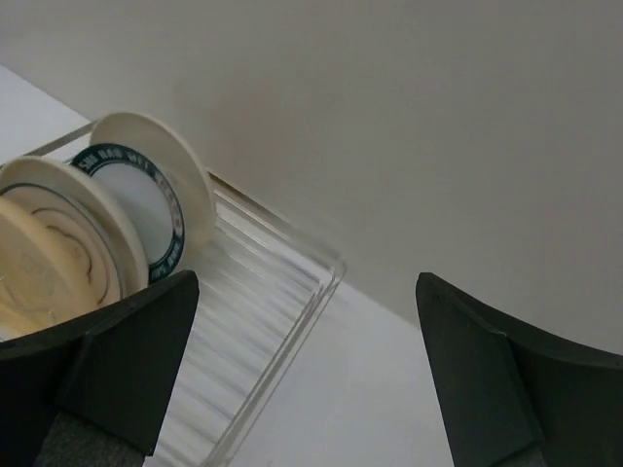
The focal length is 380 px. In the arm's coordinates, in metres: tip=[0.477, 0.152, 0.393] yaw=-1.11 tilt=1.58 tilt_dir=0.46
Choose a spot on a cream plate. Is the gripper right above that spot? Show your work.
Cream plate: at (51, 174)
Spot straight below the gripper: (201, 454)
Offset right in the image ≈ -0.195 m
Offset up in the image ≈ 0.185 m
Image right, in the arm's axes = (cos(yaw), sin(yaw)) = (cos(-1.11), sin(-1.11)) = (0.445, -0.896)
Image up, in the arm's axes = (-sin(yaw), cos(yaw)) = (0.896, 0.445)
Move = offset right × image right + offset up × image up = -0.195 × (0.445, -0.896) + 0.185 × (0.896, 0.445) = (0.079, 0.257) m
New position = tip + move = (0.477, 0.152) + (0.079, 0.257) = (0.556, 0.409) m
Length of the move = √(0.079² + 0.257²) = 0.269 m
Lined up (within 0.02 m)? 0.269 ≥ 0.02, so no
